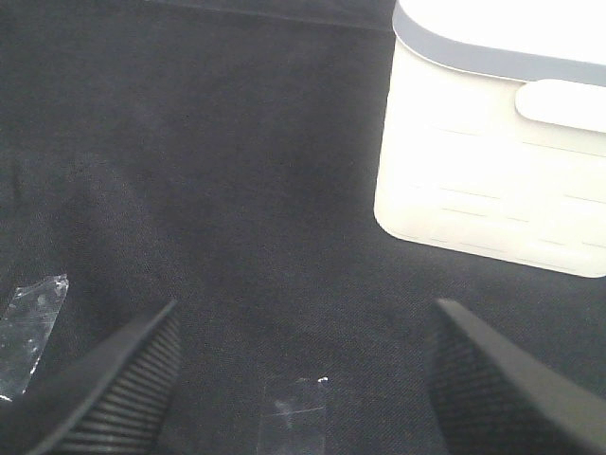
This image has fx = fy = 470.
Q1. The spot at pixel column 99, row 258 — depth? No need to be exact.
A1. ~41 centimeters

Q2. Distance of the spot at pixel column 106, row 327 from the lens? No need to be exact.
A2. ~37 centimeters

Q3. Please tell me the depth of the spot at pixel column 113, row 21 as seen from the camera. No need to be exact.
A3. ~67 centimeters

Q4. What is the direct line distance between the spot at pixel column 233, row 191 and the spot at pixel column 454, row 22? No need to be exact.
A4. ~26 centimeters

Q5. Please report the distance between the lens and the spot at pixel column 233, row 191. No need to be exact.
A5. ~47 centimeters

Q6. Depth-wise, the spot at pixel column 454, row 22 or the spot at pixel column 88, row 351: which comes first?
A6. The spot at pixel column 454, row 22

